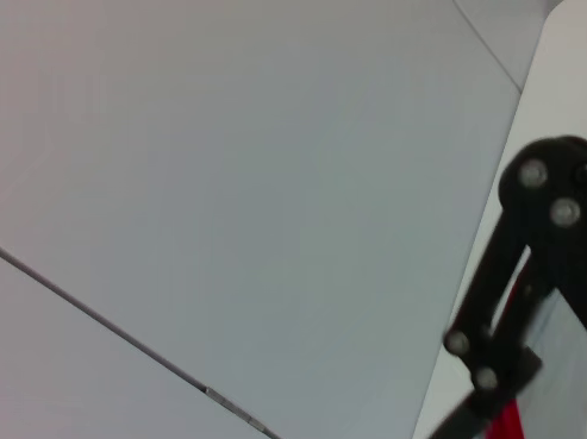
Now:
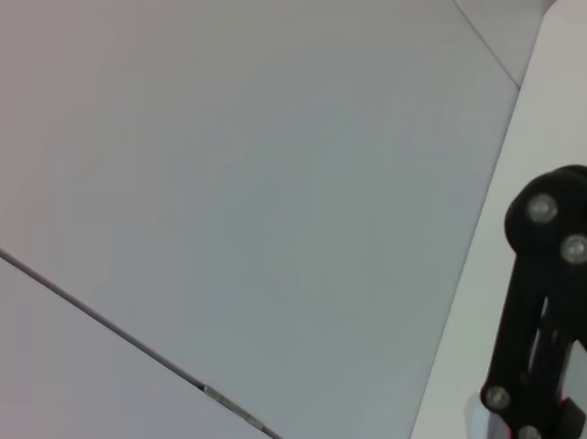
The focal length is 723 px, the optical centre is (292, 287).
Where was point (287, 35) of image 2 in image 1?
[289, 38]
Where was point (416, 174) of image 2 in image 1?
[417, 177]
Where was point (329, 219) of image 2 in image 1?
[330, 222]
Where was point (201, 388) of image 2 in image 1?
[203, 390]
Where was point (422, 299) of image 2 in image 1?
[423, 302]
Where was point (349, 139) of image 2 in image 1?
[351, 142]
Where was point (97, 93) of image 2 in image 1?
[99, 95]
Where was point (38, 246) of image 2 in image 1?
[41, 247]
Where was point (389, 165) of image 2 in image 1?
[391, 169]
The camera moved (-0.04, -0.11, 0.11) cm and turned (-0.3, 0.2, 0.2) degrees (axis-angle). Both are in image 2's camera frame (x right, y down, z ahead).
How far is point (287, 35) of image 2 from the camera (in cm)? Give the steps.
In image 1: (289, 38)
Lens distortion: small
Without the rotation = (289, 38) rotated by (0.3, -0.2, -0.2) degrees = (286, 34)
Parallax in x = 286 - 287 = -1 px, too small to triangulate
Depth ≈ 47.8 cm
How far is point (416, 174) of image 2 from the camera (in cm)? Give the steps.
In image 1: (417, 177)
Lens distortion: small
Without the rotation = (417, 177) rotated by (0.3, -0.2, -0.2) degrees = (414, 173)
Parallax in x = 414 - 416 = -2 px, too small to triangulate
Depth ≈ 55.6 cm
